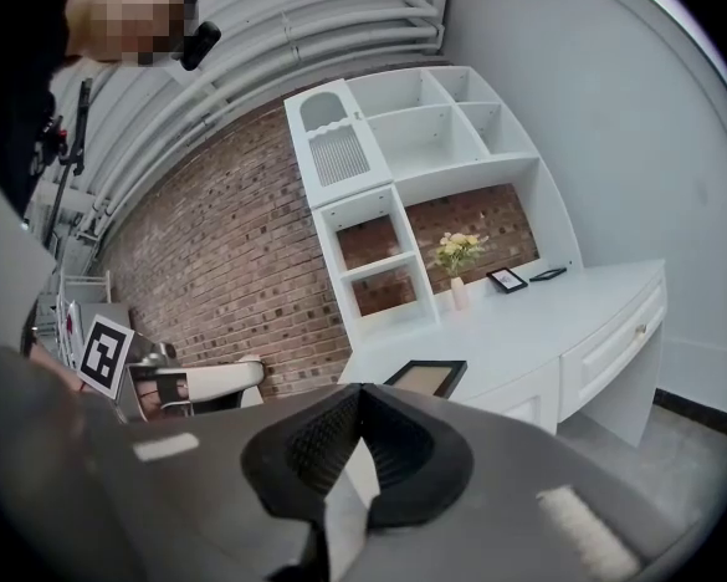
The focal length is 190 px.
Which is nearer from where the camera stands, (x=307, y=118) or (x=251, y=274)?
(x=307, y=118)

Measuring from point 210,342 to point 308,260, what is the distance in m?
0.831

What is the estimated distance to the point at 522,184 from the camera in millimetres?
679

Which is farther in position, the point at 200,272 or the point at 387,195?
the point at 200,272

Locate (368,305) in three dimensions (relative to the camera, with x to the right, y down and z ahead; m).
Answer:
(0.023, 0.068, 0.881)

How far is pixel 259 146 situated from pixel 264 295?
97.8 cm

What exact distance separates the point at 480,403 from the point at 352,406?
0.723ft

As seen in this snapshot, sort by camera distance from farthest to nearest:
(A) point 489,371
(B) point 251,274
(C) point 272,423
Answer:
(B) point 251,274
(A) point 489,371
(C) point 272,423

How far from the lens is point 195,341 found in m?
0.974

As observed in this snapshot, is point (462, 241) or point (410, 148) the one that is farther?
point (410, 148)

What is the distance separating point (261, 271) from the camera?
93.2 centimetres

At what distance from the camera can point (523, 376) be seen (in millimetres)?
207

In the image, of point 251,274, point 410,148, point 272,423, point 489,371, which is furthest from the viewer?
point 251,274

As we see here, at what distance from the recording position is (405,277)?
2.843 ft

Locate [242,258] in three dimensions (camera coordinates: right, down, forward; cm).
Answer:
(-67.7, -18.6, 94.3)

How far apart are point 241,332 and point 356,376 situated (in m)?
0.871

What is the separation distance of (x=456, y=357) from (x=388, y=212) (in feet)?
2.120

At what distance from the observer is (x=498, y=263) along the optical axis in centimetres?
82.3

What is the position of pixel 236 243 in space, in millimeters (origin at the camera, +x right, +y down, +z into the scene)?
(-731, -277, 948)

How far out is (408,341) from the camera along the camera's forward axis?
0.510 metres

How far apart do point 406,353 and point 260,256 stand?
896 mm

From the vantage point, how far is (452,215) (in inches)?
33.34

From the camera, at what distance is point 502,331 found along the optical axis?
35.7 centimetres
